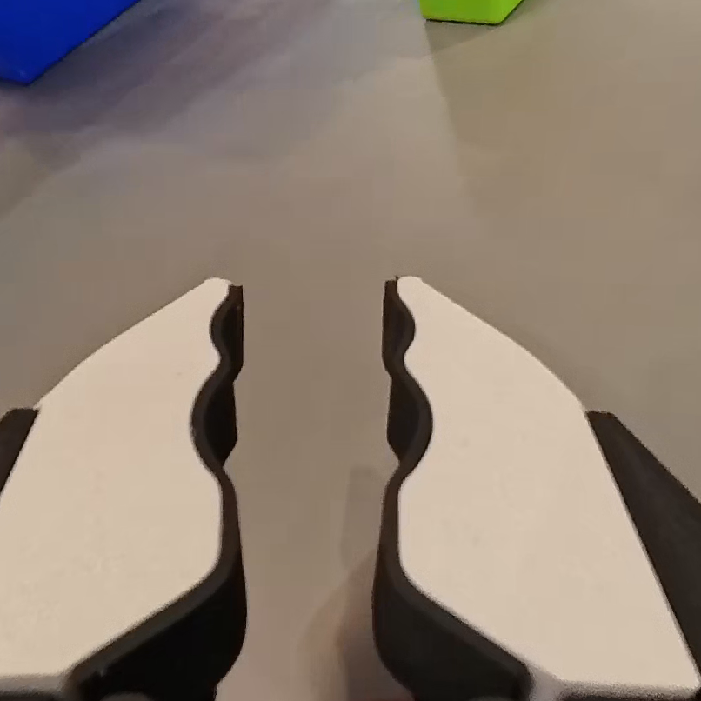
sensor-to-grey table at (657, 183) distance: 8.5 in
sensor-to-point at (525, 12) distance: 11.7 in
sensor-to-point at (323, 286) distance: 9.0 in
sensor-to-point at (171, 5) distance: 16.6 in
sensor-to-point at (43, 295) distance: 10.7 in
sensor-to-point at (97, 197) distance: 12.1 in
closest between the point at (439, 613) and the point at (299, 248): the point at (439, 613)
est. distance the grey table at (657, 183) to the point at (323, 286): 4.2 in
